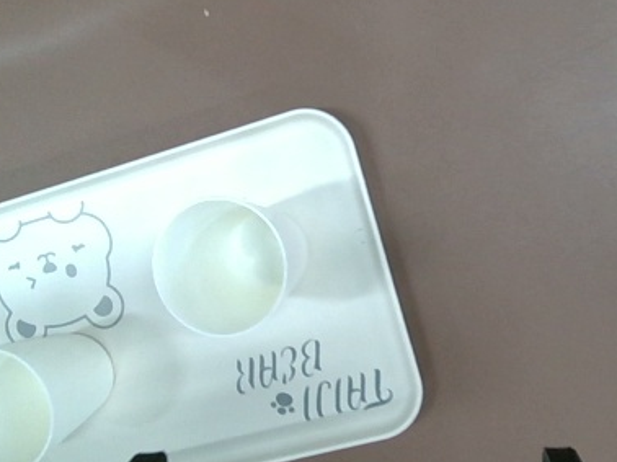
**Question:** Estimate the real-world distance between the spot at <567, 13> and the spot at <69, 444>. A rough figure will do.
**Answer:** 45 centimetres

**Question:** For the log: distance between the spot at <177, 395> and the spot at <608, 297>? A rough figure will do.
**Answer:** 30 centimetres

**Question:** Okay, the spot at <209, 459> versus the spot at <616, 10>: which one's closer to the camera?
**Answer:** the spot at <616, 10>

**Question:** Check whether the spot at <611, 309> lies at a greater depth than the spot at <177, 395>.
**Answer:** no

